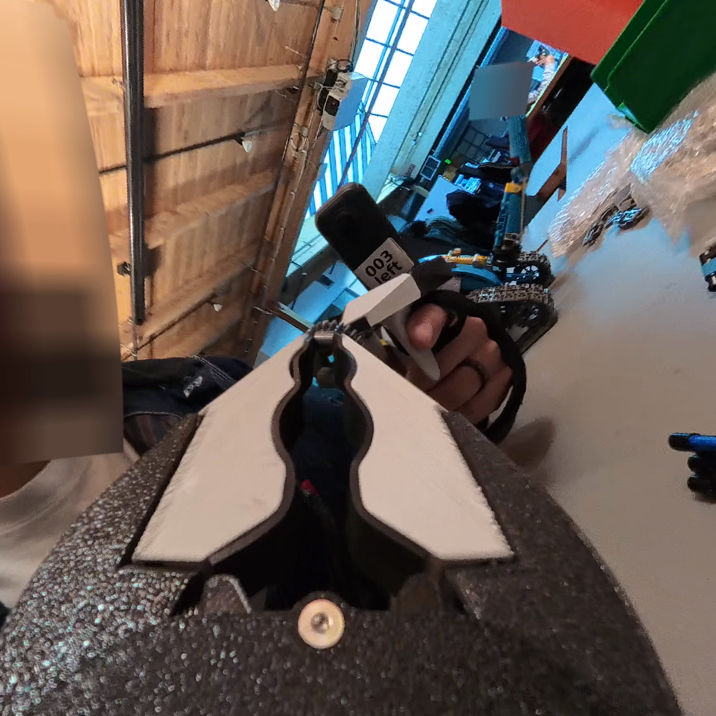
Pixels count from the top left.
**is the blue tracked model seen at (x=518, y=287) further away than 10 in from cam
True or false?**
true

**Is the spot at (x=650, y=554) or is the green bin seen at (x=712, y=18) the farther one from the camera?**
the green bin seen at (x=712, y=18)

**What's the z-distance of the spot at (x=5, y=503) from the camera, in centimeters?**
24 cm

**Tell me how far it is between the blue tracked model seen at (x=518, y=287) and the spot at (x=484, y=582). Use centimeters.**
42 cm

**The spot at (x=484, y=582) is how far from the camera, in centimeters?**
6 cm

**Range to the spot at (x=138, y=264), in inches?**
134 in

